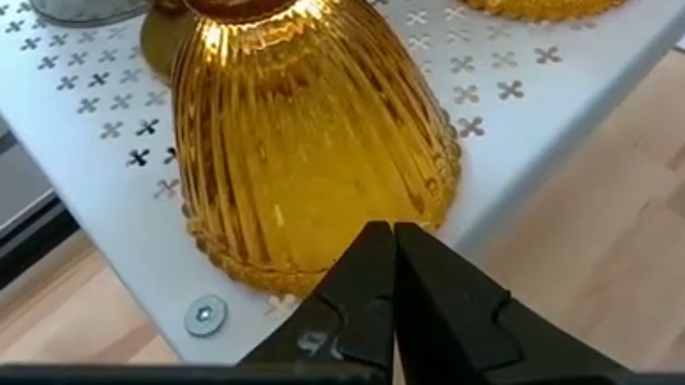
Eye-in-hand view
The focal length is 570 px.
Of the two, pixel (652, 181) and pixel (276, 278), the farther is pixel (652, 181).
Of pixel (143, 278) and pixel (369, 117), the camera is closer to pixel (369, 117).
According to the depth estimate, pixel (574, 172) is 31.1 centimeters from the camera.
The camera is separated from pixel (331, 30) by 10.5 centimeters.
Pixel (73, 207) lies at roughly 15.4 centimeters from the camera.
